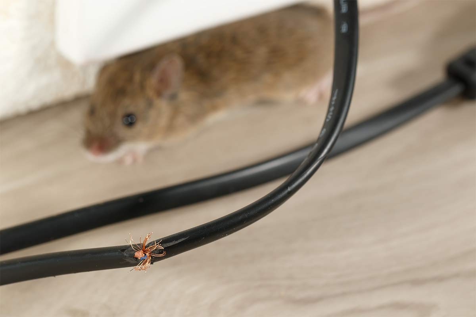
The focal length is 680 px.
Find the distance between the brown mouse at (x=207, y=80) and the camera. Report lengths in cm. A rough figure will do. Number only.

19

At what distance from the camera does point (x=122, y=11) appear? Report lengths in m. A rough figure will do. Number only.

0.16

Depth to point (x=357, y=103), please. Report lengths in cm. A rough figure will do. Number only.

19

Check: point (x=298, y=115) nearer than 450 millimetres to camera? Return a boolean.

true

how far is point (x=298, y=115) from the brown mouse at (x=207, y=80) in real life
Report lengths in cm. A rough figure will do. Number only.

3

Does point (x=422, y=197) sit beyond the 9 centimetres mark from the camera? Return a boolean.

true

